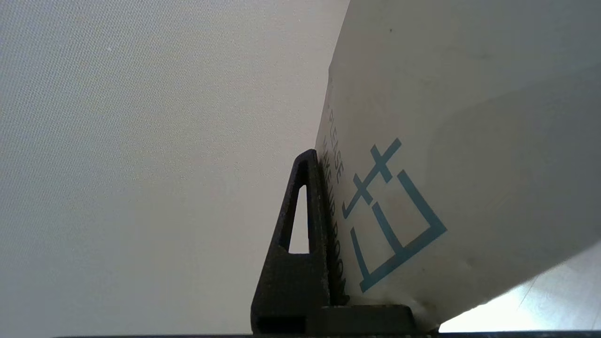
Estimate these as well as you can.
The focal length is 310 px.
[request] Camera distance of the surface at 249,135?
[reply] The surface at 249,135 appears at a camera distance of 29.7cm.
[request] Is the separation between the surface at 209,239 and the camera under 60cm? Return a boolean.
[reply] True
[request] the depth at the surface at 373,236?
[reply] The surface at 373,236 has a depth from the camera of 7.3cm.
